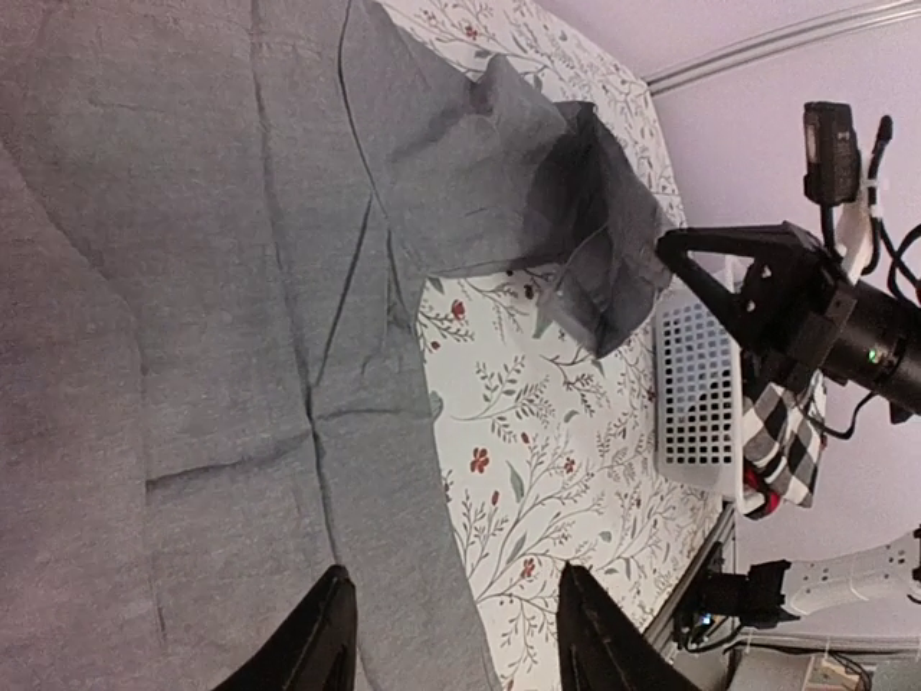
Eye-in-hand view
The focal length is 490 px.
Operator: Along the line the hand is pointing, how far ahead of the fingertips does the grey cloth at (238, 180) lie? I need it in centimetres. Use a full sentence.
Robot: Measured along the approach axis, the fingertips are short of the grey cloth at (238, 180) by 15.2 centimetres.
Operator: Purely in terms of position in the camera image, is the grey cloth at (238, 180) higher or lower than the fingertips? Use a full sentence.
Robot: In the camera image, the grey cloth at (238, 180) appears higher than the fingertips.
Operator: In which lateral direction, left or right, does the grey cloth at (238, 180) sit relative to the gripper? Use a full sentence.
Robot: From the hand's current position, the grey cloth at (238, 180) is to the left.
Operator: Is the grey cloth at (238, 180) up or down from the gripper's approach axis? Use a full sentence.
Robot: In the end effector's frame, the vertical direction toward the grey cloth at (238, 180) is up.
